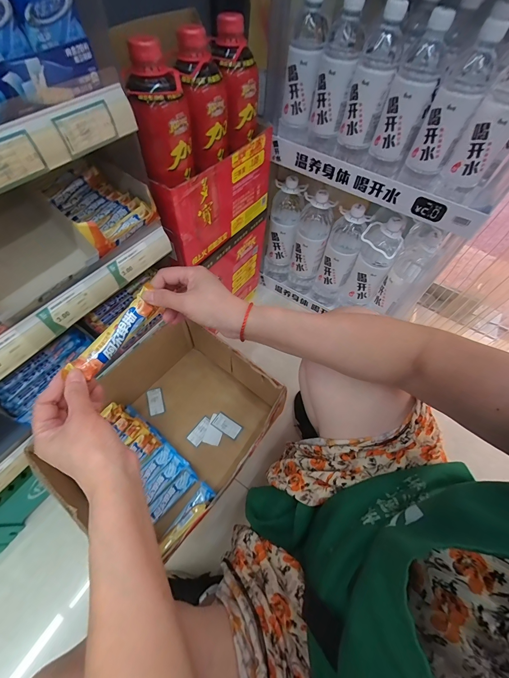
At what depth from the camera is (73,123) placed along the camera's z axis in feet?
0.978

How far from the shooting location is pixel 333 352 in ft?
1.099

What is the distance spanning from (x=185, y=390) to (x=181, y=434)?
0.103 m

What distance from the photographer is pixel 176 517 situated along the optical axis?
1.756ft

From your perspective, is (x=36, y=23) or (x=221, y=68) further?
(x=221, y=68)

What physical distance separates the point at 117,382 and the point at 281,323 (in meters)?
0.448

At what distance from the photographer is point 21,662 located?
1.703 ft

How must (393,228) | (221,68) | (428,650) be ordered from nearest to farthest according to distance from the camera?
(428,650) → (221,68) → (393,228)

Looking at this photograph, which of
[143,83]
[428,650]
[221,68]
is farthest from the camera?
[221,68]

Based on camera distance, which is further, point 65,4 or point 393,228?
point 393,228

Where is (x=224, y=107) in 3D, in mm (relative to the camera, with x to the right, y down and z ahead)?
(-48, -365, 461)

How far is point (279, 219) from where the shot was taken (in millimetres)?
788

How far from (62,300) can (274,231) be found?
1.942ft

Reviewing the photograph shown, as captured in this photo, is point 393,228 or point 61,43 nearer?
point 61,43

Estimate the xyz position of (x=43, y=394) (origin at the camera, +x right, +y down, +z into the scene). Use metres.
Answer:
(-0.208, 0.055, 0.289)

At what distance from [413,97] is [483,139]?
12.8cm

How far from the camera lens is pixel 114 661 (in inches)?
7.55

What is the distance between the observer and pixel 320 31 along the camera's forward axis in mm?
482

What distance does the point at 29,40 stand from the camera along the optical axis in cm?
25.3

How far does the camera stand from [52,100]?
28.2 centimetres

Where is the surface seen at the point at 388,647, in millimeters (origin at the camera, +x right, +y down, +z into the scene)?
(84, 192, 182)

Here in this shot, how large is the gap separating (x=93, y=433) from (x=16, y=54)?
1.104ft

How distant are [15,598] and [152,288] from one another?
67.3 cm
